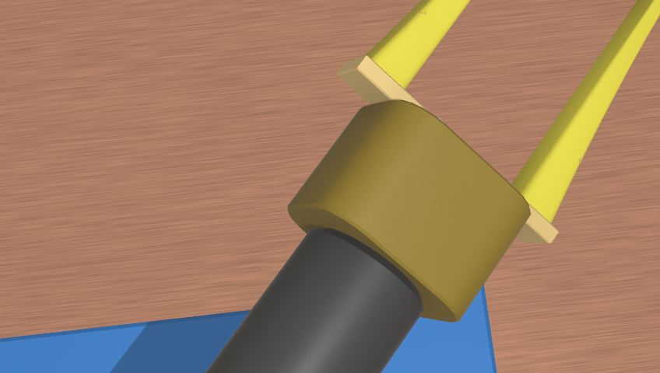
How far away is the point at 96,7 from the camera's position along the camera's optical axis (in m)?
1.46

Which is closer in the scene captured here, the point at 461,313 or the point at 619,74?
the point at 461,313

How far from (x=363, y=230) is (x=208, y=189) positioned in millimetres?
1070

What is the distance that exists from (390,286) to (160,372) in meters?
0.19

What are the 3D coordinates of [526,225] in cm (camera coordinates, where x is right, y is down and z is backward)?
(6.7, 1.3, -39.3)

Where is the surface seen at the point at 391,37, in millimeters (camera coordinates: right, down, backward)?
(20, -49, -377)

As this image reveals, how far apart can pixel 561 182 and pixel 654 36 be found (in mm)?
1121

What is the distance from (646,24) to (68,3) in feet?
3.79

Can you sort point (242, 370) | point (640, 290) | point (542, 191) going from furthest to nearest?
point (640, 290)
point (542, 191)
point (242, 370)

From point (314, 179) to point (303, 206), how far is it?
0.53 inches

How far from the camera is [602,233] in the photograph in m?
1.39

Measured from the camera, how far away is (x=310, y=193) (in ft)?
1.21

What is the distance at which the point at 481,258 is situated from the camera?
0.36 meters

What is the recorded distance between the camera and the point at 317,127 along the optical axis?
56.12 inches

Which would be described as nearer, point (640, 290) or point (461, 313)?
point (461, 313)

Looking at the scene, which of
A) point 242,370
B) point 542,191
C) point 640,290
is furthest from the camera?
point 640,290

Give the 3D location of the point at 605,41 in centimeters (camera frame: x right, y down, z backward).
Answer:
(34.7, -18.3, -145.1)

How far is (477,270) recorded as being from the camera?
0.36 m

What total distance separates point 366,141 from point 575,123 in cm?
8.4

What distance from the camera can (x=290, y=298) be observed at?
0.35 meters

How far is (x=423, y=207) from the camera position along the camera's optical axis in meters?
0.36

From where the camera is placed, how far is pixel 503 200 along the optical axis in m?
0.37

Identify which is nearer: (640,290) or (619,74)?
(619,74)
